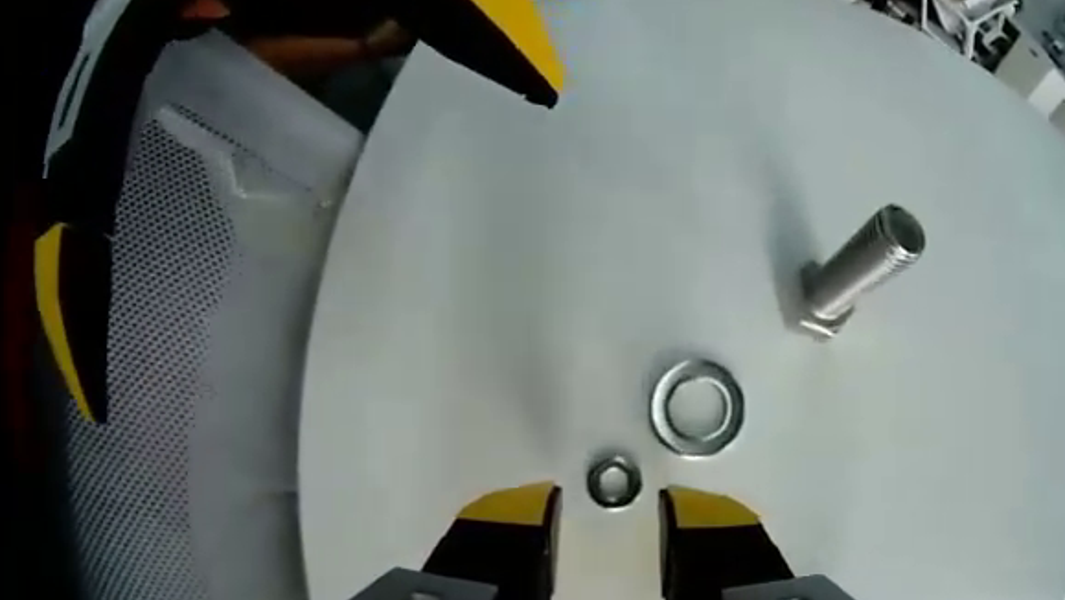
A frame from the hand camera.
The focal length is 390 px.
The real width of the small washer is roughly 19 millimeters.
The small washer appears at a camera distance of 128 millimeters.
